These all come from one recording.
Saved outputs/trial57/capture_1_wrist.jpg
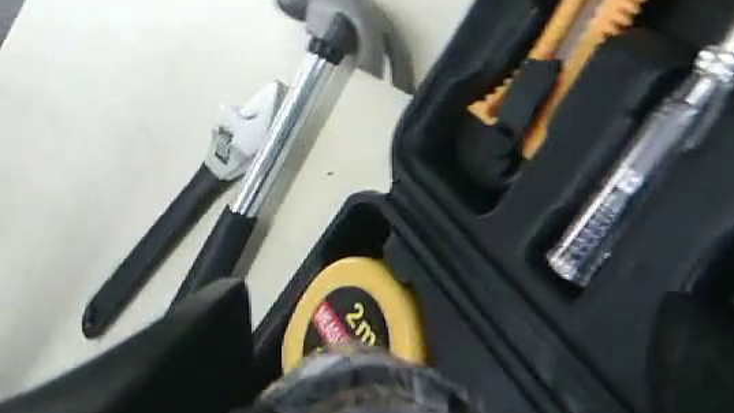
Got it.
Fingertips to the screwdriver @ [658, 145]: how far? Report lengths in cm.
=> 8.5 centimetres
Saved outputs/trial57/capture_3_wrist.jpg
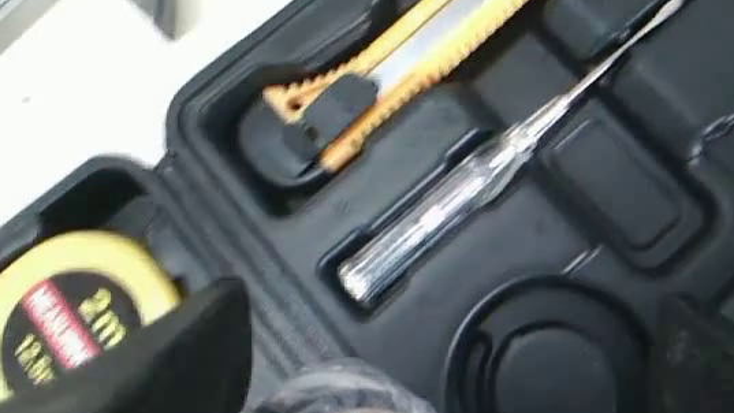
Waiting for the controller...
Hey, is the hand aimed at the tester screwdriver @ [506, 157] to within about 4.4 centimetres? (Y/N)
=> Y
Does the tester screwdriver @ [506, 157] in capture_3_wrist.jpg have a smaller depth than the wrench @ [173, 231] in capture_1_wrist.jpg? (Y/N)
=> Y
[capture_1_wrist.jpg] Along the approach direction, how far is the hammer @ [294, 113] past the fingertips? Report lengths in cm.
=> 19.4 centimetres
